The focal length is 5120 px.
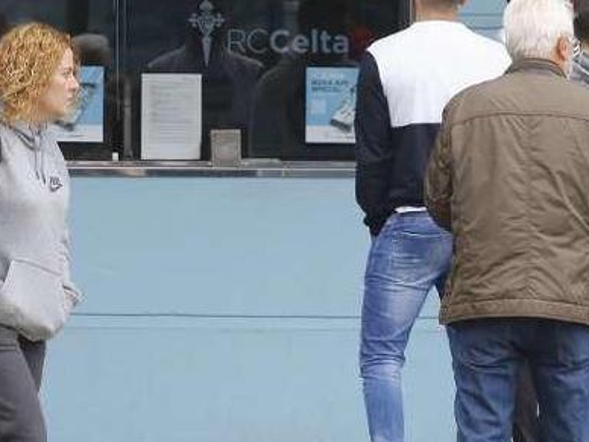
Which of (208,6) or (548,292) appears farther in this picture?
(208,6)

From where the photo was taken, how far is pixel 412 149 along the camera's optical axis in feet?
54.5

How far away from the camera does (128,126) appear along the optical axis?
19917mm

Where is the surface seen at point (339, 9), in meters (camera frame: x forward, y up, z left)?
(20.05, 0.83, -0.18)

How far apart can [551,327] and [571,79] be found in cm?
166

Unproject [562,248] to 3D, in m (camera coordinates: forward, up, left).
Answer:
(13.73, -0.07, -0.72)

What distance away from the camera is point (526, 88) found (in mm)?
13906

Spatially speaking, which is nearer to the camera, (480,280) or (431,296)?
(480,280)

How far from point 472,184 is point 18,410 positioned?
4.51 ft

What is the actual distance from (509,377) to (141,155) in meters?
6.00

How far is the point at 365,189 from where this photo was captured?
16597 mm

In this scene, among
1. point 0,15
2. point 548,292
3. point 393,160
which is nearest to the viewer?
point 548,292

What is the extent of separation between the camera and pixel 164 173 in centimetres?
1981

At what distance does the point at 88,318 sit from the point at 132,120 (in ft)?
2.72

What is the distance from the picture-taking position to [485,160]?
13826 millimetres

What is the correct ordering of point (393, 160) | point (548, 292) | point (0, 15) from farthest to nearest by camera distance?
1. point (0, 15)
2. point (393, 160)
3. point (548, 292)

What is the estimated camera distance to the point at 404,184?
16.6 metres

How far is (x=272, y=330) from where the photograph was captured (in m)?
19.8

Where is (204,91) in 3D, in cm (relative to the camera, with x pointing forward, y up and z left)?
(1998, 50, 35)

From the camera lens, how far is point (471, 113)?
1392 cm

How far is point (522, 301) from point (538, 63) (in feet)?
2.62

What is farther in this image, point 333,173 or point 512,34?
point 333,173

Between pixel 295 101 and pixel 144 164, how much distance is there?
0.67m
